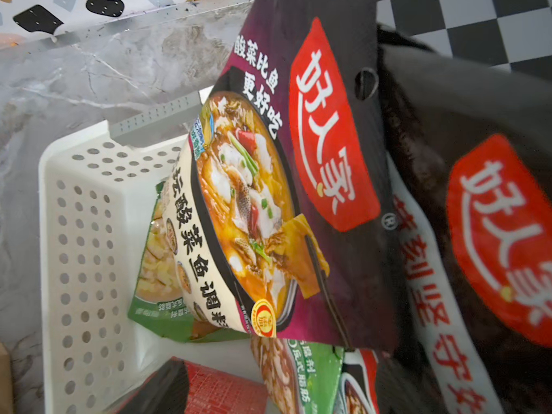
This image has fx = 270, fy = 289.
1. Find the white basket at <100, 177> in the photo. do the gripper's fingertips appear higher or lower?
Lower.
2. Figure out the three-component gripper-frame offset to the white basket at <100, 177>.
Left by 17.7 cm / up by 0.4 cm / forward by 18.6 cm.
